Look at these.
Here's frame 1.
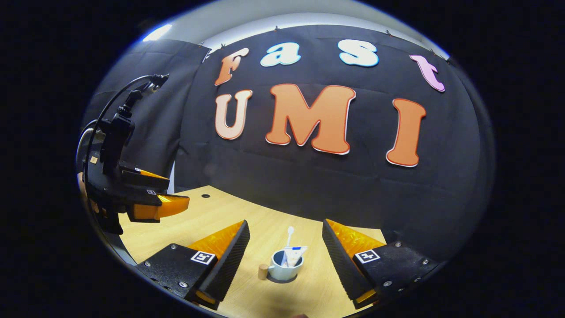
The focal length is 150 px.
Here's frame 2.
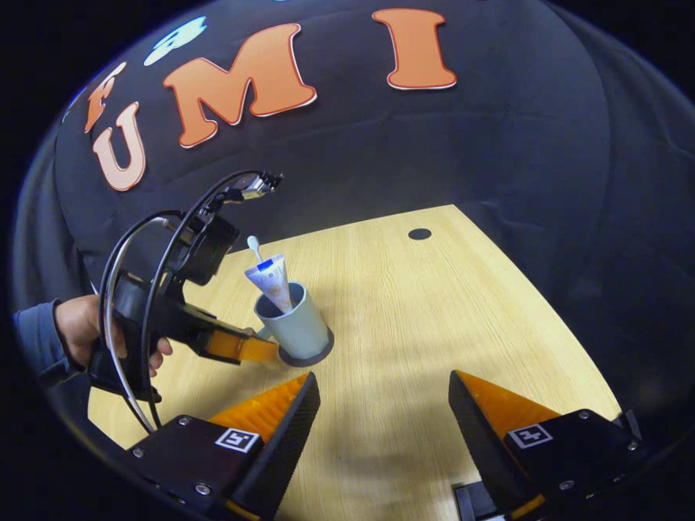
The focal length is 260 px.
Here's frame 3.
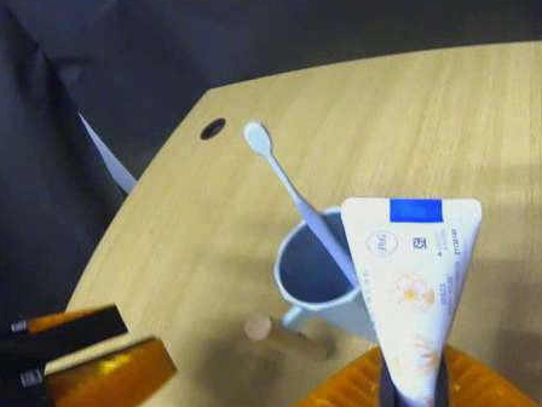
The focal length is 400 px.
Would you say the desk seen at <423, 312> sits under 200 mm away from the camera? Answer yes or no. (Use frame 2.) no
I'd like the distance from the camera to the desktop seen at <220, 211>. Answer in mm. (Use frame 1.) 677
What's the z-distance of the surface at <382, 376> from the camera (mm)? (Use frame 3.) 118
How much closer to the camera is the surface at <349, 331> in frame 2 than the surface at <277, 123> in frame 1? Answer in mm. 240
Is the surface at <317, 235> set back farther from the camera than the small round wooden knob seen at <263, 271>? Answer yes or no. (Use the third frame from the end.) yes
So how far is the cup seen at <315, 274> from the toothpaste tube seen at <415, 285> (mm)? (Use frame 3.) 150
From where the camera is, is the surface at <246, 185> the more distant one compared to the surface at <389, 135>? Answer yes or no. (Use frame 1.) yes
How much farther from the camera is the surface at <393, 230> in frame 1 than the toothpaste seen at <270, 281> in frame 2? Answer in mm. 176
